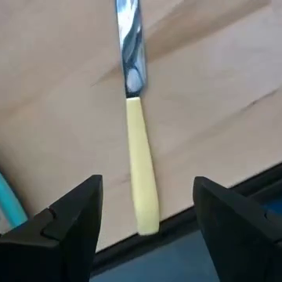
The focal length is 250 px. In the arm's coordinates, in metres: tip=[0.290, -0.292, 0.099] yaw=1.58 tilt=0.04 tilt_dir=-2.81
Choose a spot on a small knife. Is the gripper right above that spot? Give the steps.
Small knife: pixel (140, 157)
Spot straight below the gripper: (138, 136)
Gap right in the picture ≈ 0.001 m
Gap up in the picture ≈ -0.016 m
Picture right, in the arm's axes = (cos(yaw), sin(yaw)) = (cos(1.58), sin(1.58)) = (-0.009, 1.000)
Picture up, in the arm's axes = (-sin(yaw), cos(yaw)) = (-1.000, -0.009)
Move = gap right * picture right + gap up * picture up = 0.001 * (-0.009, 1.000) + (-0.016) * (-1.000, -0.009) = (0.016, 0.001) m
New position = tip + move = (0.290, -0.292) + (0.016, 0.001) = (0.306, -0.291) m
Length of the move = sqrt(0.016^2 + 0.001^2) = 0.016 m
Lined up (within 0.02 m)? 0.016 < 0.02, so yes
